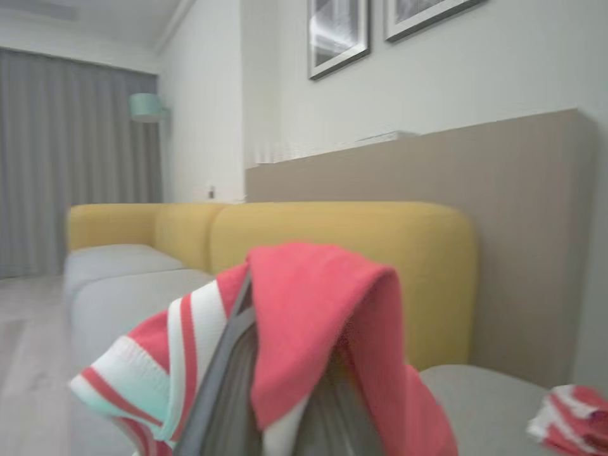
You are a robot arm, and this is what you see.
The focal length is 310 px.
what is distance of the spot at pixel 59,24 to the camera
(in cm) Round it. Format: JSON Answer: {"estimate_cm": 273}
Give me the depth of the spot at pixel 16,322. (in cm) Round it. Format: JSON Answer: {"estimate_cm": 158}
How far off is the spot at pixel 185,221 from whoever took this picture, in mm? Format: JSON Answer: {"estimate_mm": 1823}
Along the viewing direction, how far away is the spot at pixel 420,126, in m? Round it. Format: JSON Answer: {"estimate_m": 1.31}
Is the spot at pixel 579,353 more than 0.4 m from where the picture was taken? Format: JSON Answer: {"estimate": true}
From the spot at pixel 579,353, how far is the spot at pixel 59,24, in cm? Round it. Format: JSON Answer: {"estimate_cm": 431}
